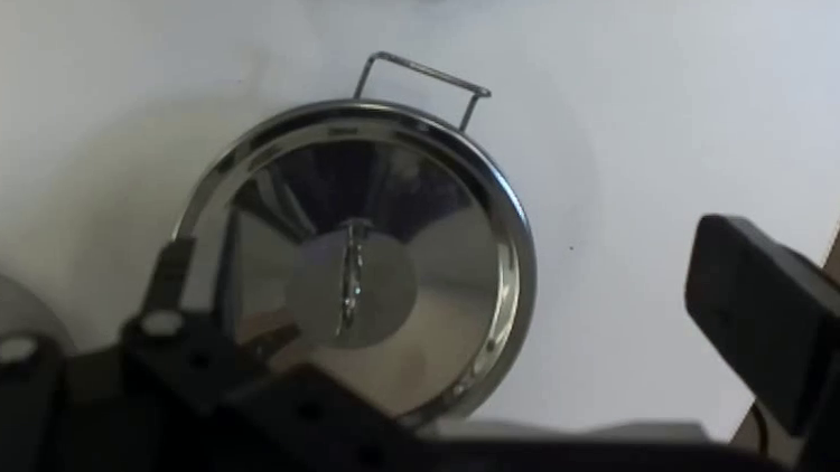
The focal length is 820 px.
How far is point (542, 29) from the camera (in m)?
0.248
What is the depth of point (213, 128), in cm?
25.3
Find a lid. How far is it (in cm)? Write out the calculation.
Location: (379, 262)
Endpoints: (203, 179), (528, 315)
Apparent size = sqrt((528 - 203)^2 + (315 - 179)^2) = 352 px
True size ≈ 9.3 cm
Distance = focal length * true size / apparent size = 820 * 9.3 / 352 = 21.7 cm
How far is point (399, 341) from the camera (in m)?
0.217
